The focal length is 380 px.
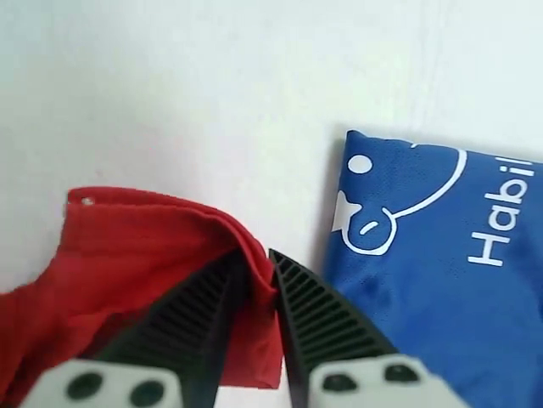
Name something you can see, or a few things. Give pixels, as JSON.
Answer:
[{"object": "red shirt", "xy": [145, 246]}]

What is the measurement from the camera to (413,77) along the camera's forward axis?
209mm

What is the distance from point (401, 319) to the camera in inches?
7.66

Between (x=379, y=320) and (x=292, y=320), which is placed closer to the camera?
(x=292, y=320)

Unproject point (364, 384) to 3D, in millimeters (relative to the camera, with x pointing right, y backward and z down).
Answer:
(16, -72, 34)

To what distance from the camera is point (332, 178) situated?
0.698 feet

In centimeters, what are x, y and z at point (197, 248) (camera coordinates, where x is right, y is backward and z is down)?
(-3.2, -14.9, 1.7)

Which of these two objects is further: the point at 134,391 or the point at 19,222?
the point at 19,222

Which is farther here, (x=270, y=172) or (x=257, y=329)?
(x=270, y=172)

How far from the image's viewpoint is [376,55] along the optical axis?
20.8cm

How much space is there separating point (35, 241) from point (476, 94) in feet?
0.838

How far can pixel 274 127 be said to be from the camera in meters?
0.210

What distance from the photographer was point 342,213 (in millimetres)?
198

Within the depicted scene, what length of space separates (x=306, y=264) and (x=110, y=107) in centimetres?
13.7

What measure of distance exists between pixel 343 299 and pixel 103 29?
19.1 cm

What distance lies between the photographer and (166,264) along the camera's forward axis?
0.152 meters

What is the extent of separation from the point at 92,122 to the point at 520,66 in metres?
0.235

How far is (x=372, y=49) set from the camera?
0.208m
